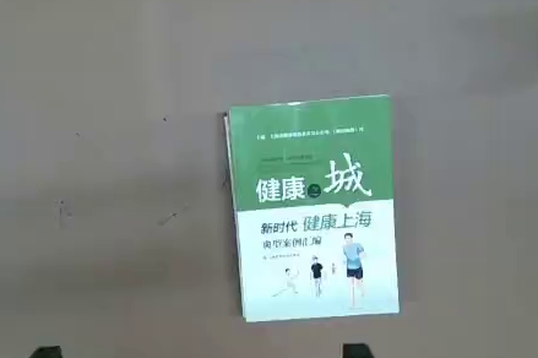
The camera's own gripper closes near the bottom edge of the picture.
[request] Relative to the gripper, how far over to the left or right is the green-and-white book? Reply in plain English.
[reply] Approximately 0.098 m to the right.
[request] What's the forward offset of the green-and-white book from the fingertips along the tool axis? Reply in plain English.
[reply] I'd say 0.364 m.
